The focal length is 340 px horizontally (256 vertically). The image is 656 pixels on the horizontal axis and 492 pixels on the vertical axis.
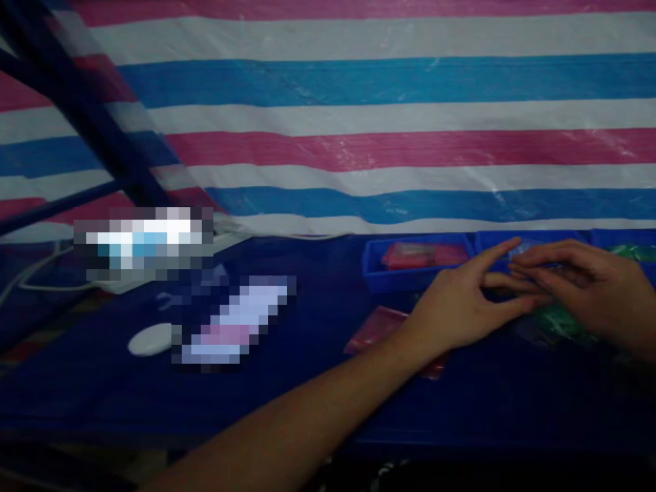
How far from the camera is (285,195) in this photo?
2.226ft

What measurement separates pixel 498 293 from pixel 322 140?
383 millimetres

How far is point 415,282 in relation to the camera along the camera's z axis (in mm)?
443

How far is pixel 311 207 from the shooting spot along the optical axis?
26.18 inches

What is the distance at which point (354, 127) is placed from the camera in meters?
0.511

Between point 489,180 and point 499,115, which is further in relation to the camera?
point 489,180

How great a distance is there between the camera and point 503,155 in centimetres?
48.4

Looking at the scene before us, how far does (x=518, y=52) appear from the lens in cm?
38.7

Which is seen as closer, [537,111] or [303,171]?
[537,111]

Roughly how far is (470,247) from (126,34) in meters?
0.580

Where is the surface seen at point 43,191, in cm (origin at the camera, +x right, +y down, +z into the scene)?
(-48.9, -13.6, 77.7)

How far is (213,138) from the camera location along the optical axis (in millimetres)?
617

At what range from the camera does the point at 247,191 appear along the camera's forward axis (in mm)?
704

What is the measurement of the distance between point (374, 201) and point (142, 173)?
0.389 m

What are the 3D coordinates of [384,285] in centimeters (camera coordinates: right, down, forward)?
(7.3, 6.8, 44.7)

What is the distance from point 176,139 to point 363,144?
32.6 cm

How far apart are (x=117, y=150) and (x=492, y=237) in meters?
0.614

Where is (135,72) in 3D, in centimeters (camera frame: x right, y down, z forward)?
(-26.3, -32.7, 55.8)

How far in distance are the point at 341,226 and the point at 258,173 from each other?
18.8 cm

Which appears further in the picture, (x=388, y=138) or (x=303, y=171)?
(x=303, y=171)

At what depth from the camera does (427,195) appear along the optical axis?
0.558m
